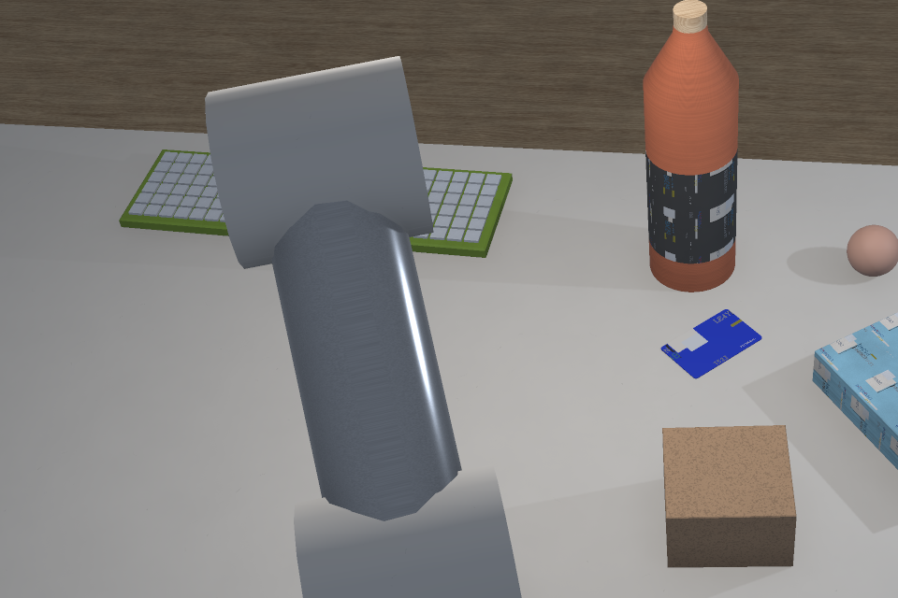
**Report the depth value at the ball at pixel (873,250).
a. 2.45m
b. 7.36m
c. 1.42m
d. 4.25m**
c

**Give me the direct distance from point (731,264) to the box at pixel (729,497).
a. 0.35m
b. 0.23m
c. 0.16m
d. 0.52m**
a

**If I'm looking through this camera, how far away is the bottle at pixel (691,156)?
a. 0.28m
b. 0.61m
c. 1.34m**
c

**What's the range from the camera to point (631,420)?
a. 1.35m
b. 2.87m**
a

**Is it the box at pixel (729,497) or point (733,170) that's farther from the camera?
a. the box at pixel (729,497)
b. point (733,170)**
b

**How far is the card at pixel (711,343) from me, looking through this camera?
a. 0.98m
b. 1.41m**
b

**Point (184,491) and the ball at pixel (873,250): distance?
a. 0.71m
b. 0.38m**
a

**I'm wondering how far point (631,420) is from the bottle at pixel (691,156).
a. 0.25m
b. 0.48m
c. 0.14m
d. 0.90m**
a

